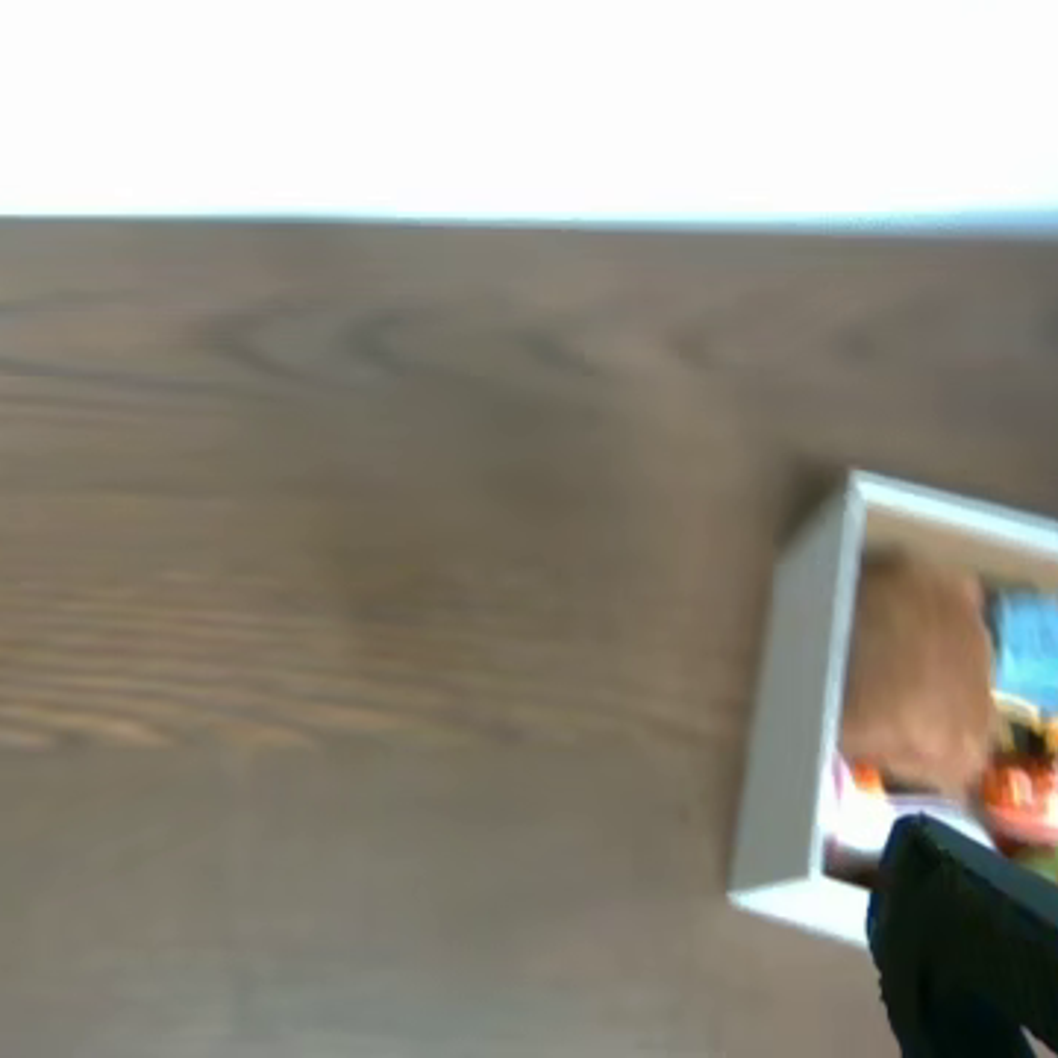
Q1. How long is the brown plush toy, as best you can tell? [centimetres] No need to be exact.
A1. 10 centimeters

